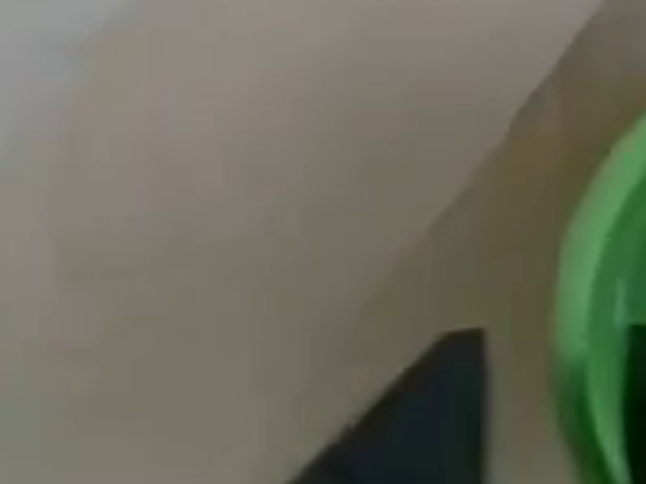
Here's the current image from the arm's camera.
[INFO] point x=384, y=157 distance from viewpoint: 12.6 cm.
[INFO] point x=595, y=222 depth (from camera): 9.2 cm.
[INFO] lens-to-point x=121, y=21 distance: 12.7 cm.
[INFO] farthest of point x=27, y=339 and point x=628, y=349: Point x=27, y=339.
[INFO] depth to point x=128, y=472: 13.2 cm.
[INFO] depth of point x=381, y=303: 12.8 cm.
